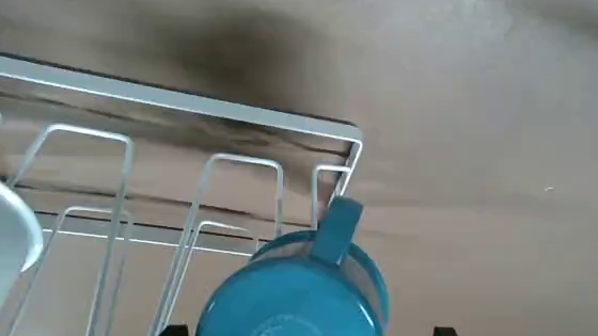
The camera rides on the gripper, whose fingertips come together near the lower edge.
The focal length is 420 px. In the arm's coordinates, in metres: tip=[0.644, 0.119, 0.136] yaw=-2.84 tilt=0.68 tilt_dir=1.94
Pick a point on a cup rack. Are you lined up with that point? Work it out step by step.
Cup rack: pixel (135, 235)
Spot straight below the gripper: (313, 333)
Offset right in the image ≈ -0.139 m
Offset up in the image ≈ -0.095 m, after correcting for the viewing angle (in raw pixels, the point is above the landing spot)
Image right, in the arm's axes = (cos(yaw), sin(yaw)) = (cos(-2.84), sin(-2.84)) = (-0.955, -0.297)
Image up, in the arm's axes = (-sin(yaw), cos(yaw)) = (0.297, -0.955)
Move = offset right * image right + offset up * image up = -0.139 * (-0.955, -0.297) + (-0.095) * (0.297, -0.955) = (0.105, 0.132) m
Goal = tip + move = (0.644, 0.119) + (0.105, 0.132) = (0.749, 0.251) m
Length of the move = sqrt(0.105^2 + 0.132^2) = 0.169 m
Lined up (within 0.02 m)? 0.169 >= 0.02, so no
